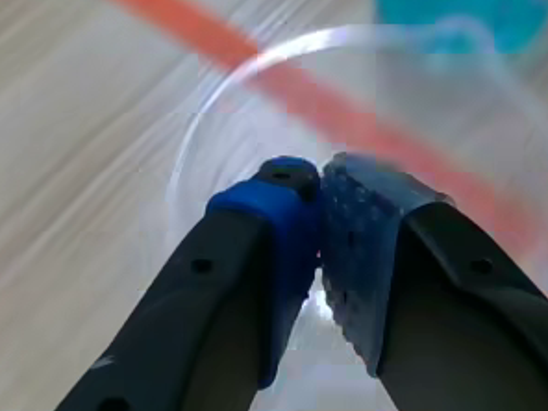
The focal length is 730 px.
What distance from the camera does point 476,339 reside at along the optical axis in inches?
3.06

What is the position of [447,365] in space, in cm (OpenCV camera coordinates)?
(2.0, 1.8, 8.5)

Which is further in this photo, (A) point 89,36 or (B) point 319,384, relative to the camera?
(A) point 89,36

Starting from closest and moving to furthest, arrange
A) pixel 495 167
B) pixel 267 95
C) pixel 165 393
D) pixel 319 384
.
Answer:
pixel 165 393, pixel 319 384, pixel 495 167, pixel 267 95

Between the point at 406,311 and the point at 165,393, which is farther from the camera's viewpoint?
the point at 406,311

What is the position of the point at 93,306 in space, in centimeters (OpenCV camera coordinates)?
(-6.3, 3.5, 25.5)

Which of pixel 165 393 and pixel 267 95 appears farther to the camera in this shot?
pixel 267 95

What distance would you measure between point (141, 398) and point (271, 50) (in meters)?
0.26

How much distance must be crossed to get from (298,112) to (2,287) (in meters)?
0.13

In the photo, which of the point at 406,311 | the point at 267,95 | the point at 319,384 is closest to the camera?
the point at 406,311

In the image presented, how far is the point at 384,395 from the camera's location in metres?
0.23

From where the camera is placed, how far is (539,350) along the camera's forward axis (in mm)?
69

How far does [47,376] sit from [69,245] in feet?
0.16

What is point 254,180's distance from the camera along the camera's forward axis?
10.8 centimetres

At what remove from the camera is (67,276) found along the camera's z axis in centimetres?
26.1

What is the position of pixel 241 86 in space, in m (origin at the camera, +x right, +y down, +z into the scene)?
(-0.013, -0.049, 0.296)

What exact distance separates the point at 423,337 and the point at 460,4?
20.6cm

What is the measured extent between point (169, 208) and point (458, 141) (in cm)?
11.2

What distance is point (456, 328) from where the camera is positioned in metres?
0.08

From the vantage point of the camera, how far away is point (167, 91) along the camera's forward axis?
29.9 centimetres

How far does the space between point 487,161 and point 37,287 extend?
171mm

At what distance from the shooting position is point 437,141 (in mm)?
279

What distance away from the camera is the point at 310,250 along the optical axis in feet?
0.38
